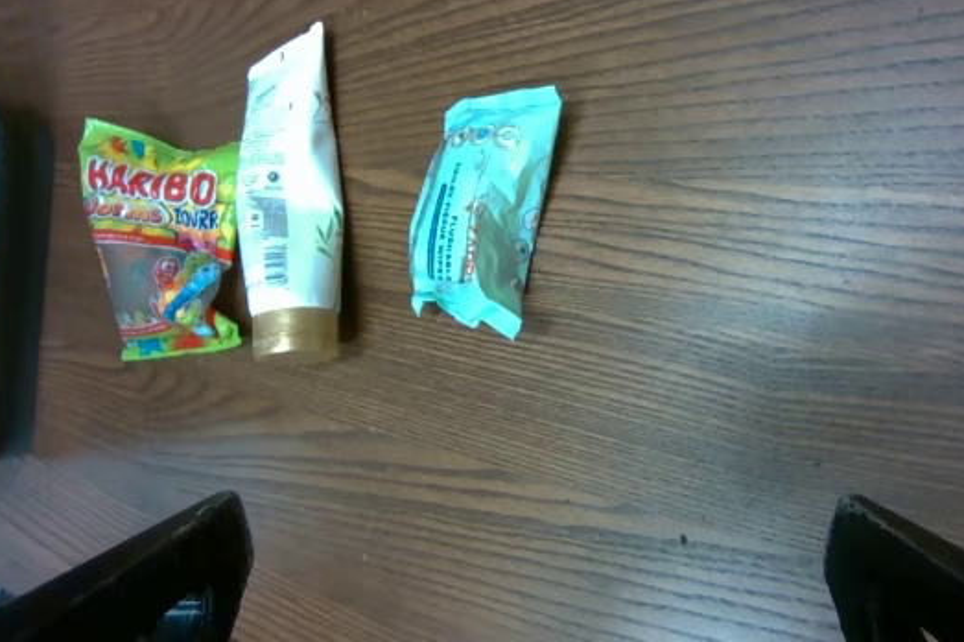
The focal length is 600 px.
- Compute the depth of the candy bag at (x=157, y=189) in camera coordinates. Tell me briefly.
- Approximately 421 millimeters.
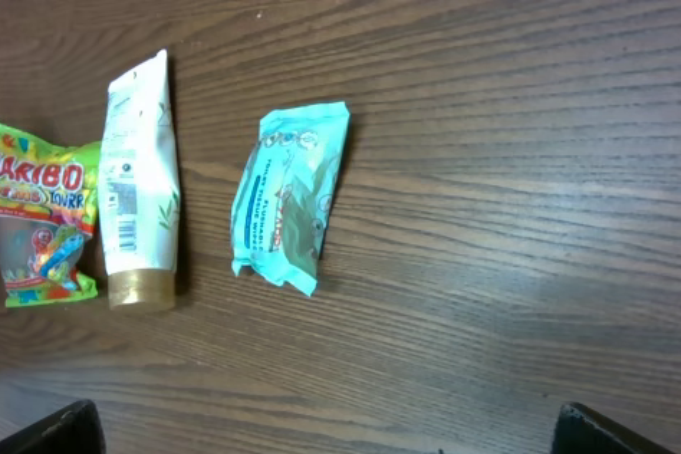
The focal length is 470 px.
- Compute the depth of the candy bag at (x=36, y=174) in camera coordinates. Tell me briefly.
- Approximately 430 millimeters.
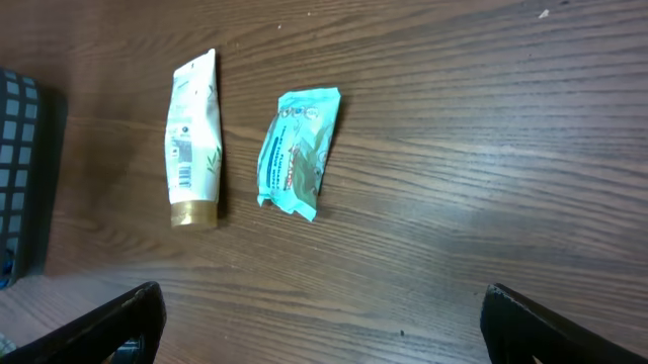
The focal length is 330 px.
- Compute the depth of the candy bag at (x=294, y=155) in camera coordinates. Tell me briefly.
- Approximately 297 millimeters.
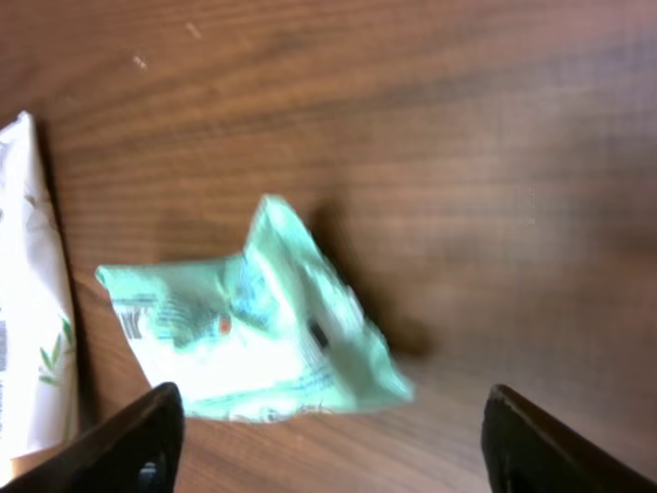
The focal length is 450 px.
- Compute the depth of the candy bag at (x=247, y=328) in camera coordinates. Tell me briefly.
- Approximately 155 millimeters.
